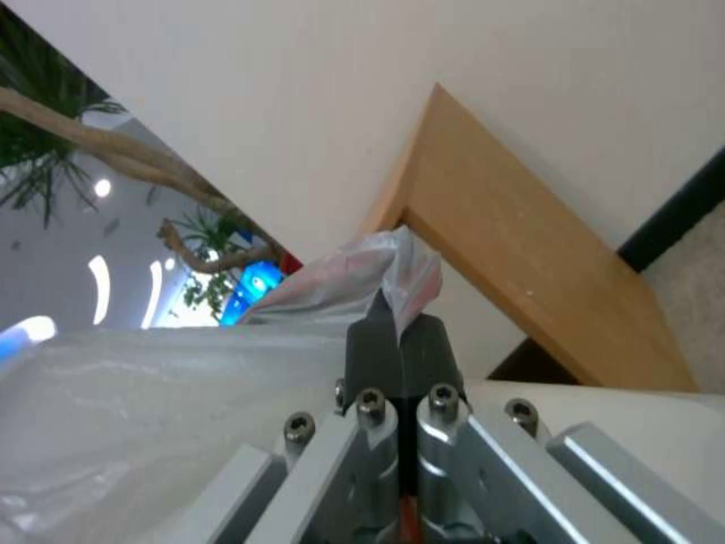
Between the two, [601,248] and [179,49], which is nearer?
[601,248]

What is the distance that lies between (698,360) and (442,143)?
16.16 inches

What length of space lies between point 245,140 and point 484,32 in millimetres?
505

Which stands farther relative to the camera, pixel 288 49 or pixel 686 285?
pixel 288 49

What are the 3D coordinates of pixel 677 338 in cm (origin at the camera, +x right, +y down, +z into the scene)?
(45.9, 7.2, 52.7)

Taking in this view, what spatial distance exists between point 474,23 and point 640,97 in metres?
0.272

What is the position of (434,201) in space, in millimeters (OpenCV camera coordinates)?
(76, -57, 386)

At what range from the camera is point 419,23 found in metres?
0.613

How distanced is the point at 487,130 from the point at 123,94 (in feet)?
2.625

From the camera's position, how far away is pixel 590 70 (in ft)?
1.872

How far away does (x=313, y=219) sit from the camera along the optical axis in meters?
0.831

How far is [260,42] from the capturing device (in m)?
0.705

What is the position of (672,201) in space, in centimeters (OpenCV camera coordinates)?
(51.7, -9.0, 60.2)

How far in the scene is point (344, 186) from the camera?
2.540 ft

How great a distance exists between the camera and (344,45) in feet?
2.169

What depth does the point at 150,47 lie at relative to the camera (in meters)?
0.775

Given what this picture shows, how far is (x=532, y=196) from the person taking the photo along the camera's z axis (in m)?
0.565

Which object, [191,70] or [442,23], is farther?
[191,70]

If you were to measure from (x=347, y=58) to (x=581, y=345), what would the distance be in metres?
0.521

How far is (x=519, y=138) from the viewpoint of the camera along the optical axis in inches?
25.07

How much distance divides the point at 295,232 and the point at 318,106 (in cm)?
23.4
